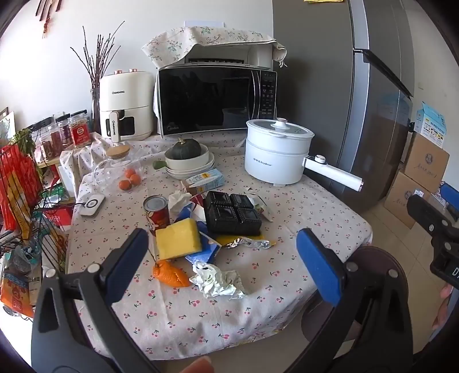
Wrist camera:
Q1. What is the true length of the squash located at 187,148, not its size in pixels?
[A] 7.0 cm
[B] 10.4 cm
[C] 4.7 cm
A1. B

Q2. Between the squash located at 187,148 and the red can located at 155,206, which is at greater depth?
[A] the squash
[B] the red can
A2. A

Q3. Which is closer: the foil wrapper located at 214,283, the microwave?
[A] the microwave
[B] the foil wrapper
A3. B

